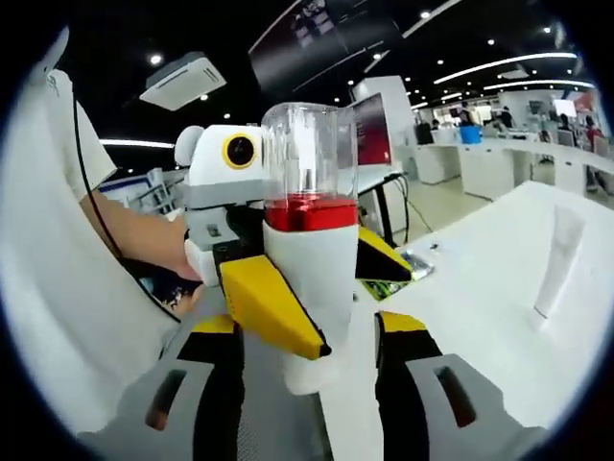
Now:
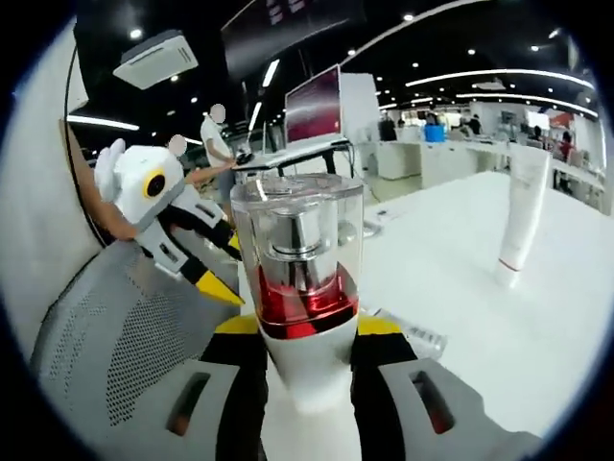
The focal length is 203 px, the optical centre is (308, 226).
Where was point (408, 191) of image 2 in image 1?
[449, 196]
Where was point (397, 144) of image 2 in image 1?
[435, 147]
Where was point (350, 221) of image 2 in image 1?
moved
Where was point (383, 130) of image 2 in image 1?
[419, 133]
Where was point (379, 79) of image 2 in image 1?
[407, 79]
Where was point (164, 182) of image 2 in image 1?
moved
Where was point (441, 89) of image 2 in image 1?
[469, 83]
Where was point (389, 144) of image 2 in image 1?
[426, 148]
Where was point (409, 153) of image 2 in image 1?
[447, 155]
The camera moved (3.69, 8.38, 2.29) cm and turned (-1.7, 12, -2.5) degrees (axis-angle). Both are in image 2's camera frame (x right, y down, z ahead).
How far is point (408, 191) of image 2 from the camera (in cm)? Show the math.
Same point in image 1: (449, 196)
Lens distortion: too large to triangulate
Depth ≈ 279.8 cm
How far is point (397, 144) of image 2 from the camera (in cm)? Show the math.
Same point in image 1: (435, 147)
Lens distortion: too large to triangulate
Depth ≈ 313.2 cm
